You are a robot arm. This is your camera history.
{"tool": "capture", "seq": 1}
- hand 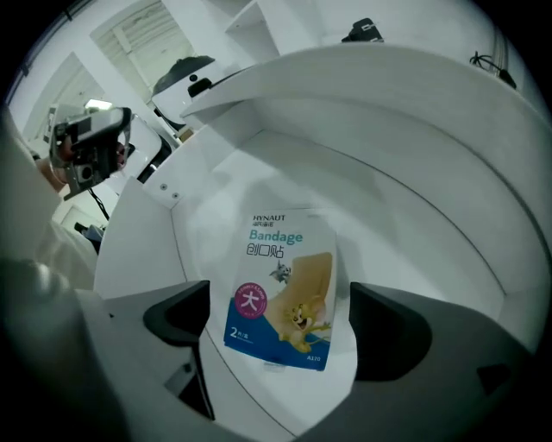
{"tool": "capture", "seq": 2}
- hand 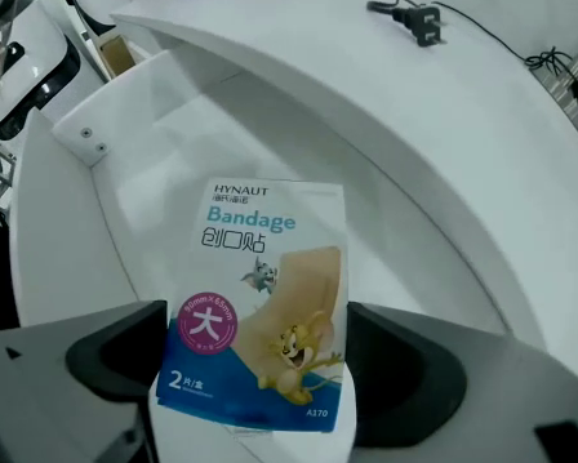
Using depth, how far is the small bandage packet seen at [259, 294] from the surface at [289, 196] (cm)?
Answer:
4.9cm.
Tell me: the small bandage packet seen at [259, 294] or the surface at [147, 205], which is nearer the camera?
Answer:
The small bandage packet seen at [259, 294].
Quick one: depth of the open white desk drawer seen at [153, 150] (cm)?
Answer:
20.8cm.
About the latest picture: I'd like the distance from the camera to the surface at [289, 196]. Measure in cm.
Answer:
9.8cm.
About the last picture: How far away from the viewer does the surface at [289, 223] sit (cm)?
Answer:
9.5cm.
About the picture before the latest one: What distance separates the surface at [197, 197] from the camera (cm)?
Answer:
24.5cm.
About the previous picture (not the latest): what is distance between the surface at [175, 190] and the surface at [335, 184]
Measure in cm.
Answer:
32.1cm.
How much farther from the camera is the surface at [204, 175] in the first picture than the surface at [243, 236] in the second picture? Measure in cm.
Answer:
17.8cm.
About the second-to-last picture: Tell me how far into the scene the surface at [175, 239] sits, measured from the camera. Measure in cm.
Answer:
22.1cm.
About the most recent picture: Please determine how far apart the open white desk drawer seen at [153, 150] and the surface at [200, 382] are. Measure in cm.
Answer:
26.7cm.
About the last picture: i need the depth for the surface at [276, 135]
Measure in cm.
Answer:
21.5cm.
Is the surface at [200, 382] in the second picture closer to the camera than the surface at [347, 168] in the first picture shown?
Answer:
Yes.
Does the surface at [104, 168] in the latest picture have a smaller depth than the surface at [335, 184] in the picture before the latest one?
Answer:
No.
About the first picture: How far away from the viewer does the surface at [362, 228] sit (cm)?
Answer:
11.9cm.
